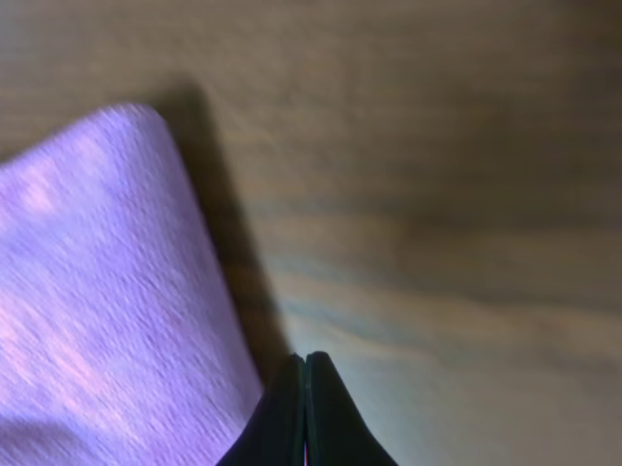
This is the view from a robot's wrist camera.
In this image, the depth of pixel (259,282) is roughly 0.158 meters.
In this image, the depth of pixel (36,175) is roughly 0.145 meters.
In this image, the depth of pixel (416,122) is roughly 0.149 meters.
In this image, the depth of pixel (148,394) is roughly 0.139 meters.
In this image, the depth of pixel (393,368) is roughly 0.150 meters.
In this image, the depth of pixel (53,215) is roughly 0.143 meters.
